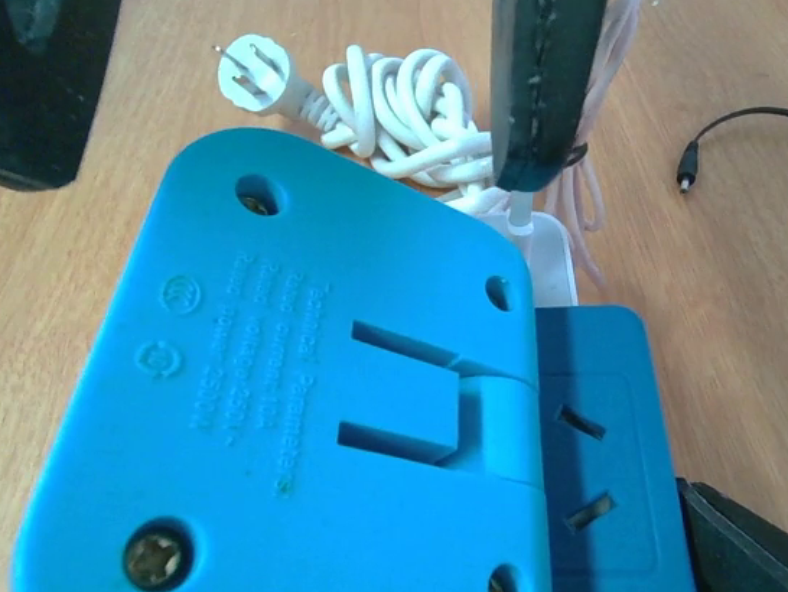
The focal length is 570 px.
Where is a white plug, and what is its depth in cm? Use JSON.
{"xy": [257, 74], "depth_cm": 25.4}
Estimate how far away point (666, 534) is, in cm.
7.9
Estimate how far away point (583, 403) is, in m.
0.09
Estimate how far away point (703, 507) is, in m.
0.08
